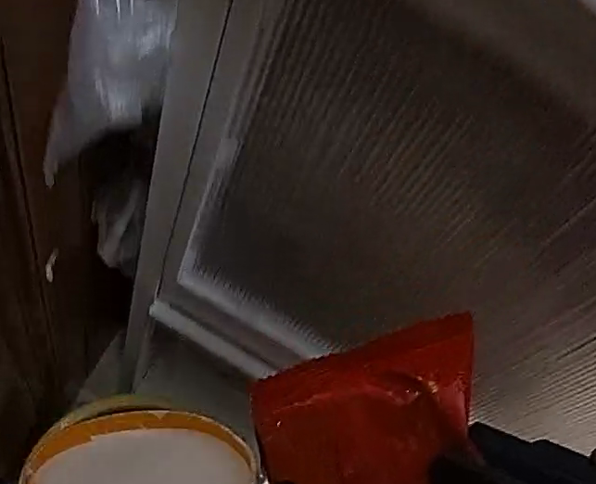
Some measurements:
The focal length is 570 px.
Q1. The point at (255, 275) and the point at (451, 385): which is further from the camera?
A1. The point at (255, 275)

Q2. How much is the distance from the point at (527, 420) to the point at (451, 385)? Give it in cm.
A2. 24.5 cm

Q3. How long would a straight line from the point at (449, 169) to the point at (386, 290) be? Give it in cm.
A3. 11.2 cm

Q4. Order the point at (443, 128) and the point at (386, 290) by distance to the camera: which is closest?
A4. The point at (443, 128)

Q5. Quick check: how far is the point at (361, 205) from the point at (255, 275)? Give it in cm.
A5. 11.8 cm

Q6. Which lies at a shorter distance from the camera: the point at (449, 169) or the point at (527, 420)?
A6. The point at (449, 169)

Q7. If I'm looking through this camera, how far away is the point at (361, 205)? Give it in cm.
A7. 30.2 cm

